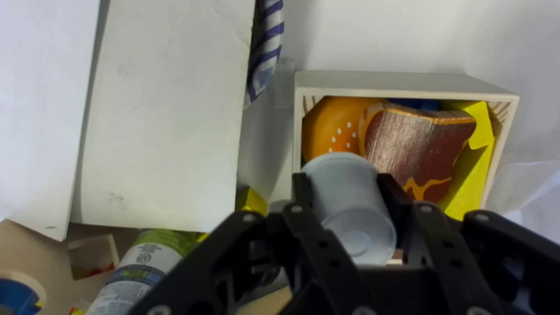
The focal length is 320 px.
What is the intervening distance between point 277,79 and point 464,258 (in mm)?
191

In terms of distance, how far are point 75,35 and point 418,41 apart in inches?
8.85

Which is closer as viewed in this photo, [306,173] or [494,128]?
[306,173]

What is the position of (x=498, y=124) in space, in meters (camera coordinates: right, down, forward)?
(0.137, -0.022, 0.205)

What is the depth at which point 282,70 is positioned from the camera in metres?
0.247

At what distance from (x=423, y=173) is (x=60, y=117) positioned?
239mm

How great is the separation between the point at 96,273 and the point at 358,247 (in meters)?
0.242

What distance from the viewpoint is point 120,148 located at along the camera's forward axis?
218mm

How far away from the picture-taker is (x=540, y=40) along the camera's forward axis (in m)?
0.234

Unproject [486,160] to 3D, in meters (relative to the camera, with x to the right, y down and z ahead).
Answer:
(0.135, 0.001, 0.213)

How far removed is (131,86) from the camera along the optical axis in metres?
0.199

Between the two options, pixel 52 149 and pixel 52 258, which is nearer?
pixel 52 149

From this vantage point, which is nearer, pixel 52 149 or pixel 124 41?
pixel 124 41

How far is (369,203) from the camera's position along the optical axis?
13.6 centimetres

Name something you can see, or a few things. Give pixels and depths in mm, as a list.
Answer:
- box (406,83): 210 mm
- coffee pod (350,192): 140 mm

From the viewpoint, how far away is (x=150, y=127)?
211 mm

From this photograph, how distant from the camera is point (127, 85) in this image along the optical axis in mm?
199

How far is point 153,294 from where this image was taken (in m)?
0.084
